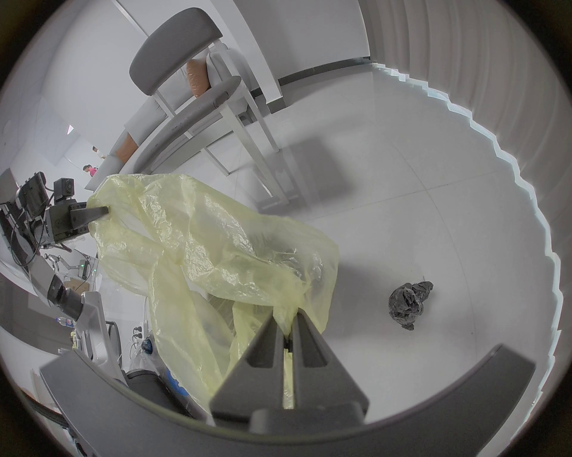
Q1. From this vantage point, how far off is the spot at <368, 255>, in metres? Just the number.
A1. 0.424

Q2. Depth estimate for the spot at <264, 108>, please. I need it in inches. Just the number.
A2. 45.5

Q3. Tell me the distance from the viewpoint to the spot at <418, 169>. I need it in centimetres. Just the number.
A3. 45.7

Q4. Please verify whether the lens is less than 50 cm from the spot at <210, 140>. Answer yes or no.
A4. Yes

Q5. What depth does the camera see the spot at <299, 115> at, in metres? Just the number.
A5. 0.892

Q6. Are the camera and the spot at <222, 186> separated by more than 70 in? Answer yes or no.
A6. No

